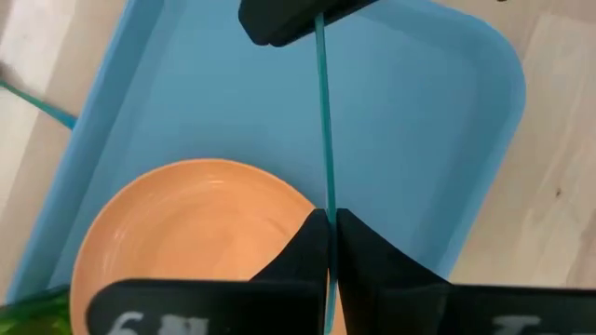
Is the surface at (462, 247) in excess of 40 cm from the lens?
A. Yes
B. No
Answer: B
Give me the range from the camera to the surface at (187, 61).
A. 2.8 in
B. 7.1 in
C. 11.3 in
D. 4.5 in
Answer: C
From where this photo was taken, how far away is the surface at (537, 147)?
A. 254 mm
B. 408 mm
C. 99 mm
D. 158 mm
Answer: A
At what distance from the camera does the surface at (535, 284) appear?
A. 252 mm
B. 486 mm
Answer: A
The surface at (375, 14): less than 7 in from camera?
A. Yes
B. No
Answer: B
